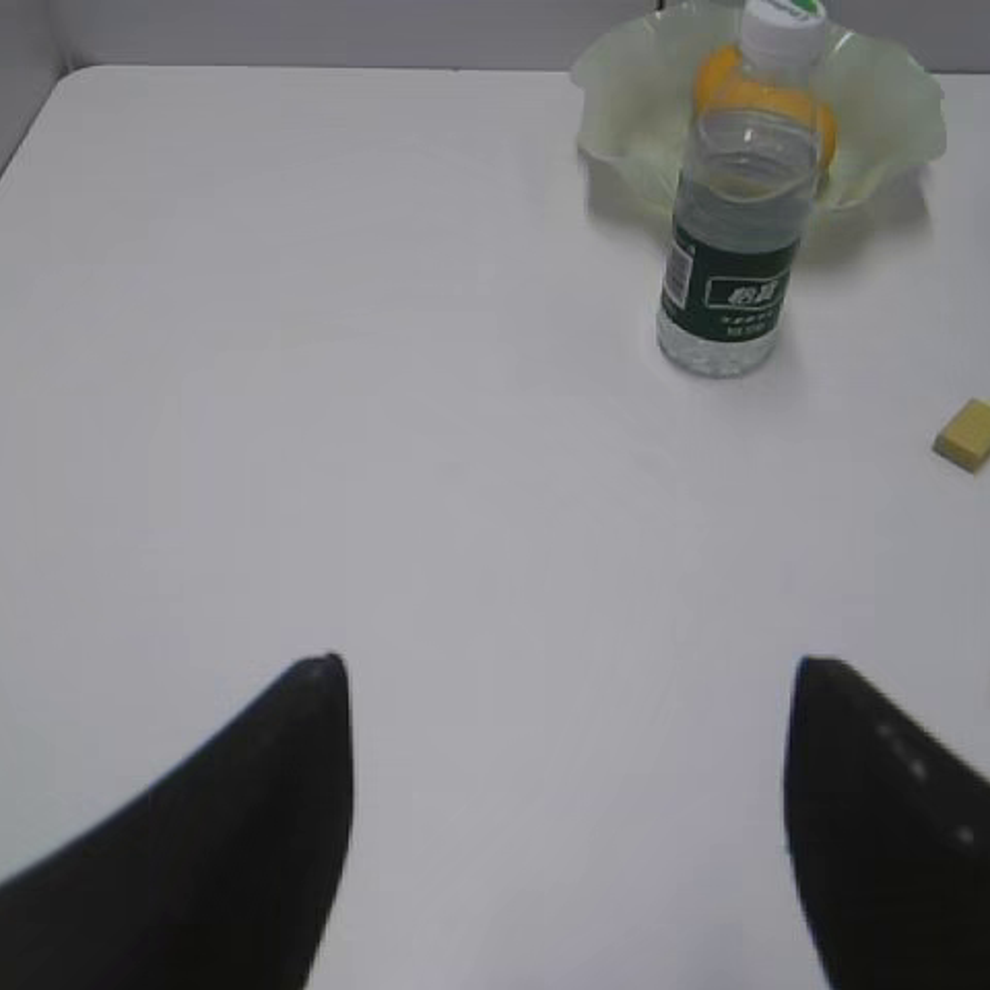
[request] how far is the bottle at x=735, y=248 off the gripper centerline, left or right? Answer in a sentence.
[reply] Centering the tool tip on the bottle at x=735, y=248 calls for a sideways translation of 7.8 centimeters right.
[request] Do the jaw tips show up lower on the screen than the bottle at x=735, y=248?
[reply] Yes.
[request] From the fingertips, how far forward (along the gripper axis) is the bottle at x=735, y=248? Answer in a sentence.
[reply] The approach depth from the fingertips to the bottle at x=735, y=248 is about 34.4 centimeters.
